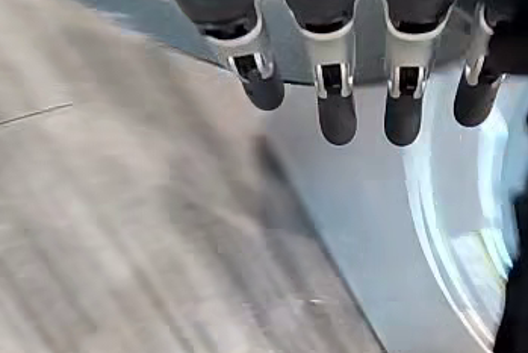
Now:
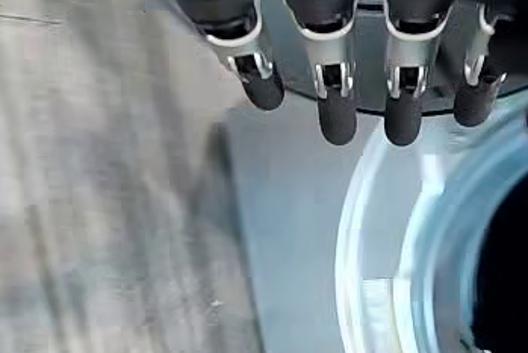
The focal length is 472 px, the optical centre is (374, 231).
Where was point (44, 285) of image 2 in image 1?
[173, 331]
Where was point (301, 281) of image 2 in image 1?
[388, 258]
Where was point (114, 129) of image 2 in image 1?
[175, 176]
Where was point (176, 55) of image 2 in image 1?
[201, 90]
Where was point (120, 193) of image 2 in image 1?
[201, 231]
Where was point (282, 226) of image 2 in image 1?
[352, 213]
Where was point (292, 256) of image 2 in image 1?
[372, 238]
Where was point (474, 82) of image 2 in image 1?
on the gripper
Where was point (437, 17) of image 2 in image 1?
on the gripper
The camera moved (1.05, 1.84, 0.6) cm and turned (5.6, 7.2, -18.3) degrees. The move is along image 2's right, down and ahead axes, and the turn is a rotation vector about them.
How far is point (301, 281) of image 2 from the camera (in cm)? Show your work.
Match in image 1: (388, 258)
Lens distortion: small
With the camera's turn undone = (388, 258) rotated by (-5.6, -7.2, 18.3) degrees = (313, 298)
Shift in y = 298 - 281 = 17 px
Pixels from centre = 298 - 231 = 67 px
Depth = (focal length * move down - pixels from centre * move ahead) / shift = (472 * 1.84 - 67 * 0.6) / 17 = (868.48 - 40.2) / 17 = 828.28 / 17 = 48.7 cm
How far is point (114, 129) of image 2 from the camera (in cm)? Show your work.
Match in image 1: (175, 176)
Lens distortion: small
With the camera's turn undone = (175, 176) rotated by (-5.6, -7.2, 18.3) degrees = (127, 148)
Shift in y = 148 - 129 = 19 px
Pixels from centre = 148 - 231 = -83 px
Depth = (focal length * move down - pixels from centre * move ahead) / shift = (472 * 1.84 - (-83) * 0.6) / 19 = (868.48 - (-49.8)) / 19 = 918.28 / 19 = 48.3 cm
